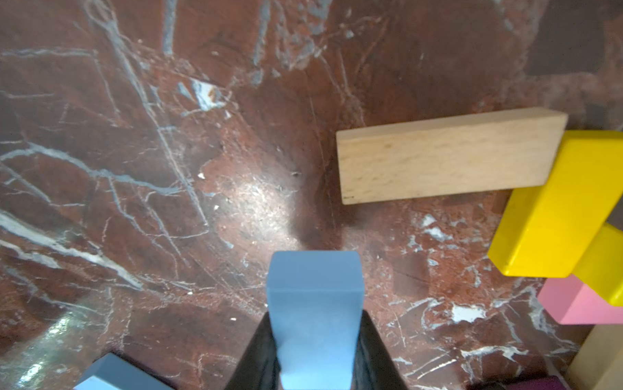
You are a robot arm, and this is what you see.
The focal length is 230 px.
the light blue block at (x=315, y=293) camera range = 67 millimetres
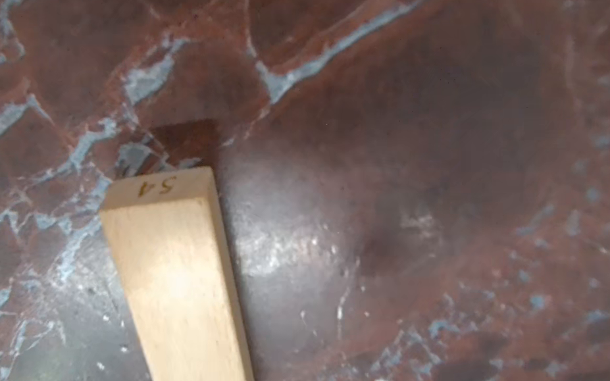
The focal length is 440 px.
point (x=23, y=11) camera range = 83 millimetres
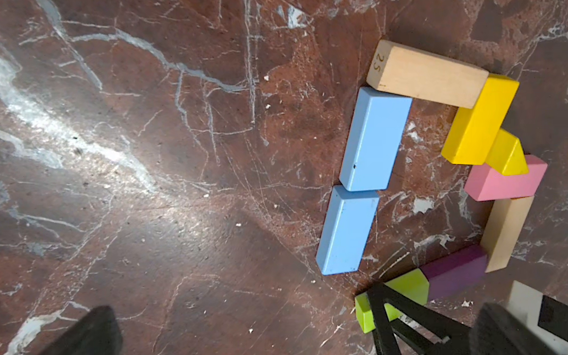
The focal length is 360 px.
point (x=323, y=102) camera range = 205 millimetres
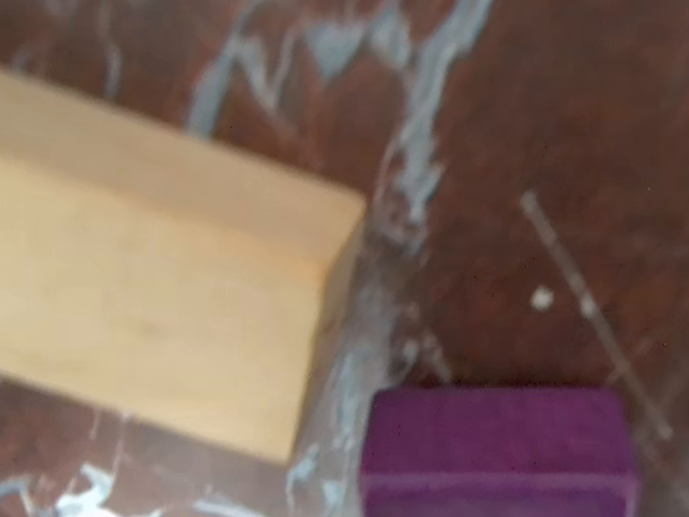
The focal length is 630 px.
point (x=680, y=428) camera range = 71 millimetres
